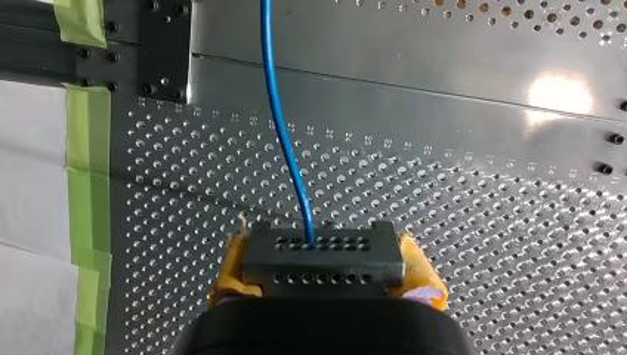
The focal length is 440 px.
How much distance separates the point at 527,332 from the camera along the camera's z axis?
0.490m

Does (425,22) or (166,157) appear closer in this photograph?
(425,22)

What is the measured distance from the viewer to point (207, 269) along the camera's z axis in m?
0.517

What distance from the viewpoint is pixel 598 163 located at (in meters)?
0.428

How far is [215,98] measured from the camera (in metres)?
0.456

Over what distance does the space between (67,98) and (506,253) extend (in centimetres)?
49.0

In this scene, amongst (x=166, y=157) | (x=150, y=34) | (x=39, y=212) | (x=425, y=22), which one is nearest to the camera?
(x=425, y=22)

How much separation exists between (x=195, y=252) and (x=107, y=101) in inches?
7.41

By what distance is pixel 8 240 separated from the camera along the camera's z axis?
54.0cm

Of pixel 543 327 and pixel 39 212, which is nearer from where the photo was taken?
pixel 543 327

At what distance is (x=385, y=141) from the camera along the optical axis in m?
0.447

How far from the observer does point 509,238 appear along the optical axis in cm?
46.1

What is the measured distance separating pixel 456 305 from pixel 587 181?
0.183m

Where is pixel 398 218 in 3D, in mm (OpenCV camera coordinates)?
(88, 30, 469)

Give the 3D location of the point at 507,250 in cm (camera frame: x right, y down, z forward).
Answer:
(20.0, 6.3, 46.5)

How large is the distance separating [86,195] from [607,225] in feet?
1.818

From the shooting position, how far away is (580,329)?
19.04 inches
